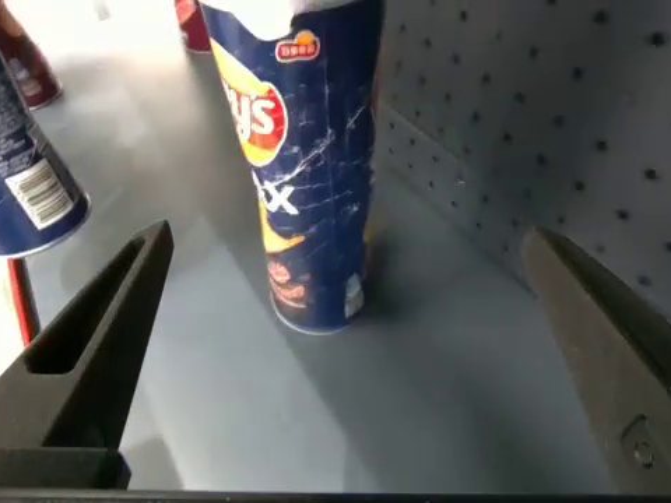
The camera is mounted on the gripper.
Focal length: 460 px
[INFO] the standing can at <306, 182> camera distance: 0.193 m.
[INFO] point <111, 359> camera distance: 0.084 m.
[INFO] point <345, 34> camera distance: 0.150 m.
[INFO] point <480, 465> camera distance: 0.252 m.
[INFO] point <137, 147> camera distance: 0.424 m.
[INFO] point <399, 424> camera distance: 0.265 m.
